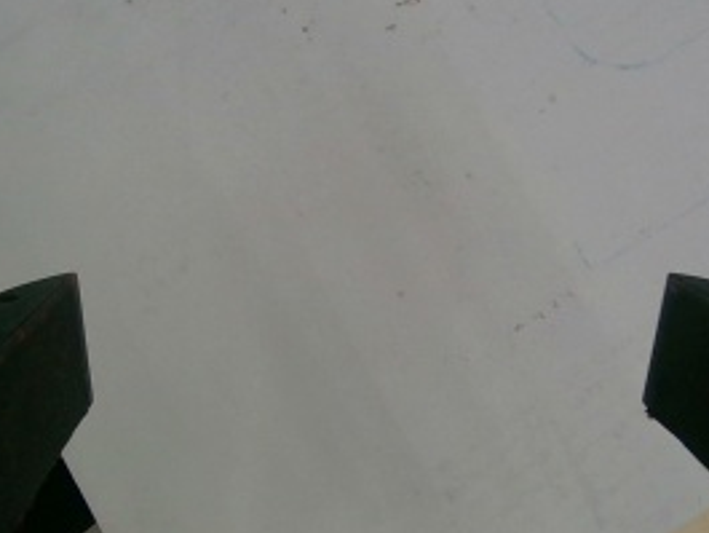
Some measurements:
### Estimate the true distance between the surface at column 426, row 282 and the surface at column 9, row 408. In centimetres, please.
It's about 21.8cm.

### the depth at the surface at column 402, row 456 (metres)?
It's about 0.264m away.

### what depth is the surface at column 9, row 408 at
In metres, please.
Somewhere near 0.068m.

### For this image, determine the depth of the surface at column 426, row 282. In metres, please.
The surface at column 426, row 282 sits about 0.272m away.

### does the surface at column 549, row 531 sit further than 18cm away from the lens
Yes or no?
yes

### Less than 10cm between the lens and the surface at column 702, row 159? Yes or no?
no

